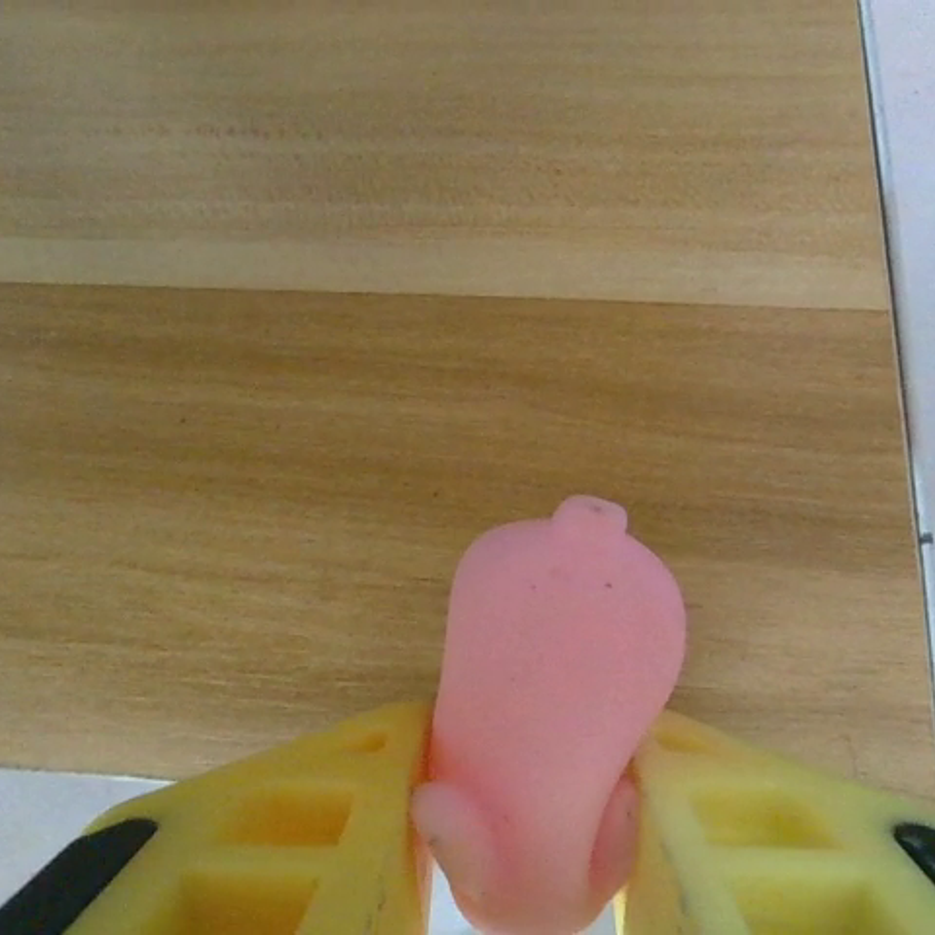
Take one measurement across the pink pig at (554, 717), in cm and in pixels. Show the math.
Real span ≈ 1.9 cm
Endpoints: (439, 696), (642, 734)
Span in the image = √((642 − 439)² + (734 − 696)²) = 207 px
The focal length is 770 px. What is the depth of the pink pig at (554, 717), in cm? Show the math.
Distance from the camera = focal length × real span / span in the image = 770 × 1.9 / 207 = 7.1 cm
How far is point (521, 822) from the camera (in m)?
0.069
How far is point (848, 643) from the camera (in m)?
0.110
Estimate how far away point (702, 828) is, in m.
0.064
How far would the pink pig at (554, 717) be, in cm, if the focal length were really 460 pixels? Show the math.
Distance from the camera = focal length × real span / span in the image = 460 × 1.9 / 207 = 4.2 cm
